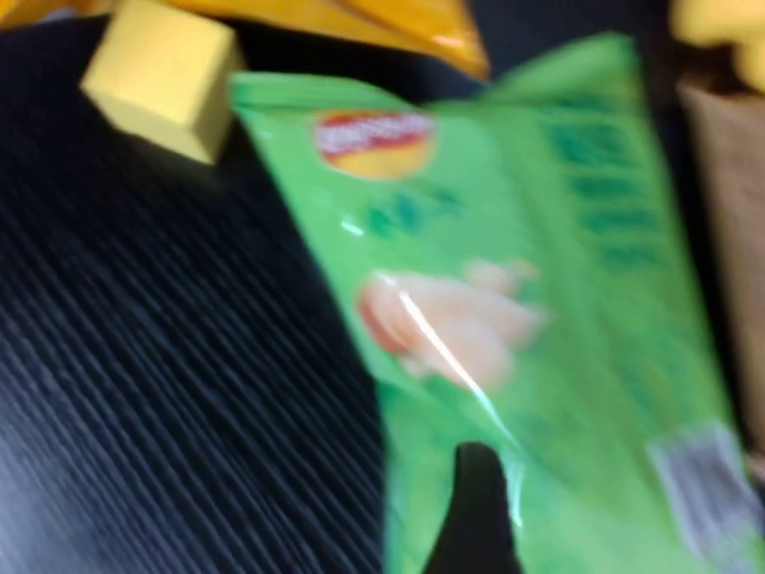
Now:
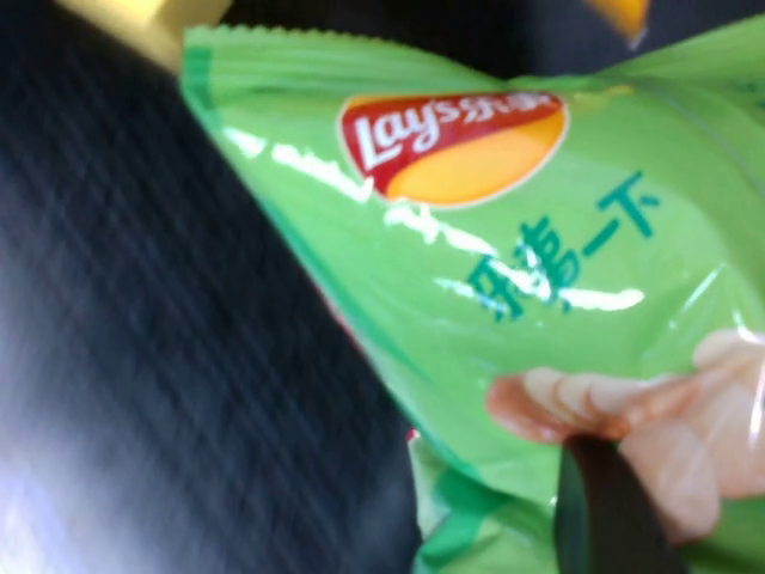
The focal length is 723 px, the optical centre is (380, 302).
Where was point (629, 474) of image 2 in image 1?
on the gripper
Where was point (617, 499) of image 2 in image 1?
on the gripper
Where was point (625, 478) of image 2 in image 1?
on the gripper
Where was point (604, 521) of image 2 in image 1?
on the gripper
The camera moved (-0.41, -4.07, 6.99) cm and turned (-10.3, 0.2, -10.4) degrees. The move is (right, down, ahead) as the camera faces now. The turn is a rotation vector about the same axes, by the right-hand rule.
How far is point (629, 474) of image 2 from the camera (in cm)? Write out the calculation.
Match in image 1: it moves with the camera, so can't triangulate
Estimated depth ≈ 10.4 cm
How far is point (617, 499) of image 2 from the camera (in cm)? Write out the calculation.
Match in image 1: it moves with the camera, so can't triangulate
Estimated depth ≈ 9.6 cm
